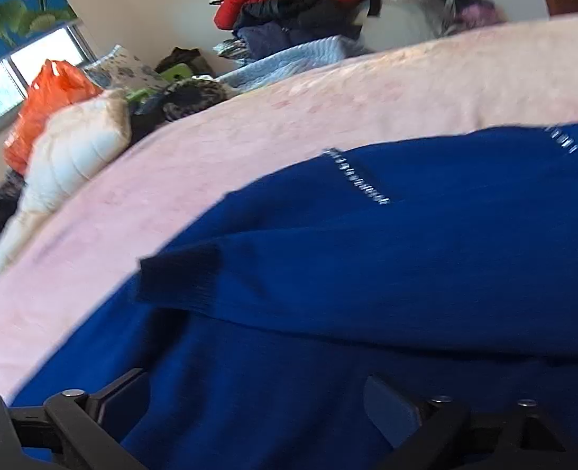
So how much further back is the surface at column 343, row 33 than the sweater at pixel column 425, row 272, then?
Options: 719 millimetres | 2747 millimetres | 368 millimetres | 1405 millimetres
1405 millimetres

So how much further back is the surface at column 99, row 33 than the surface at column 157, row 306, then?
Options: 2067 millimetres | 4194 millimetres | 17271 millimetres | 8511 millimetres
2067 millimetres

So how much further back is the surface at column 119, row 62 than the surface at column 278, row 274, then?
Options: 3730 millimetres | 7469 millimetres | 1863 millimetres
1863 millimetres

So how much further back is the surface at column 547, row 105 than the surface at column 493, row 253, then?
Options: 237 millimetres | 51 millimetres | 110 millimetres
110 millimetres

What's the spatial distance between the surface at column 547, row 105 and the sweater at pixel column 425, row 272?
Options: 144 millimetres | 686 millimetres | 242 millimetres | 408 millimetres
242 millimetres

